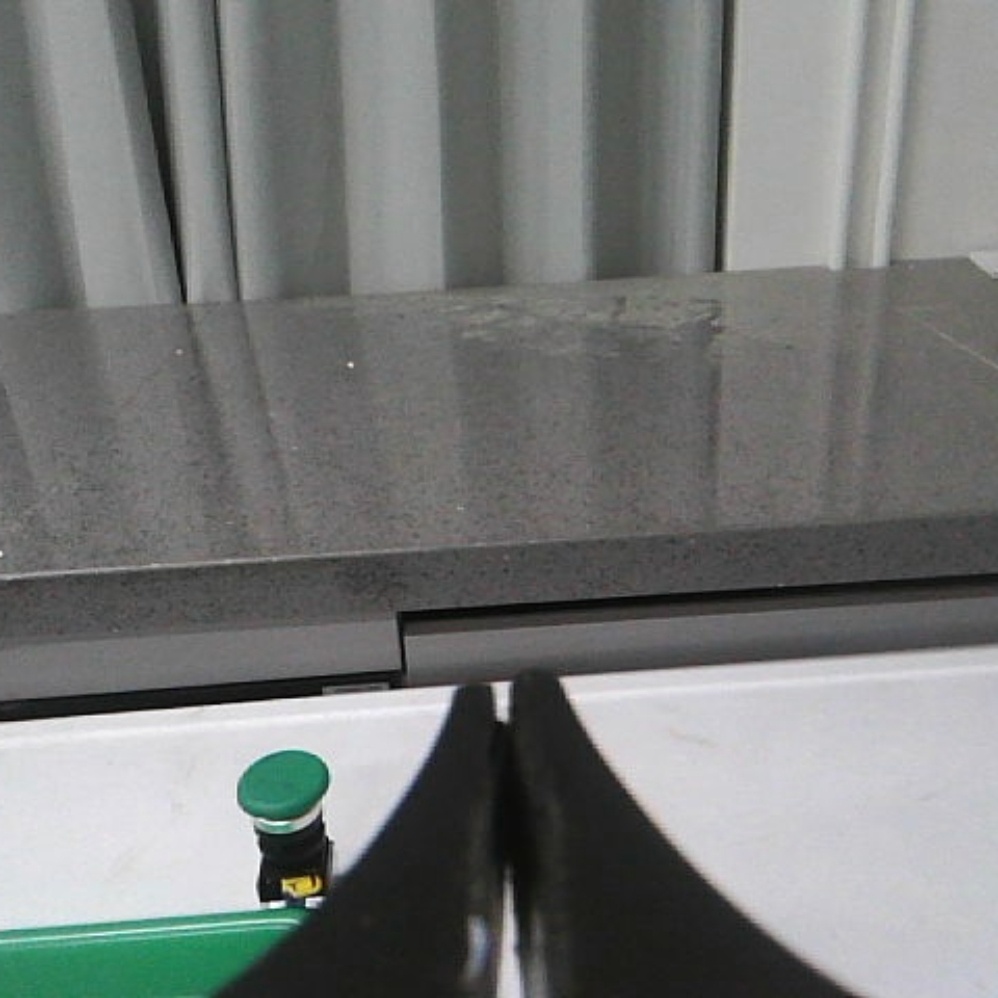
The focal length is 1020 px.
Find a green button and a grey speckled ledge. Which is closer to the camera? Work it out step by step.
Green button: pixel (283, 784), depth ≈ 42.8 cm
Grey speckled ledge: pixel (344, 458), depth ≈ 69.3 cm
Depths: 42.8 < 69.3
Closer to the camera: green button
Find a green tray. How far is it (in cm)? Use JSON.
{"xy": [159, 957], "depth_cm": 42.3}
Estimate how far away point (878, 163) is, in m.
1.108
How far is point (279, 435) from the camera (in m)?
0.740
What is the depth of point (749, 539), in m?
0.573
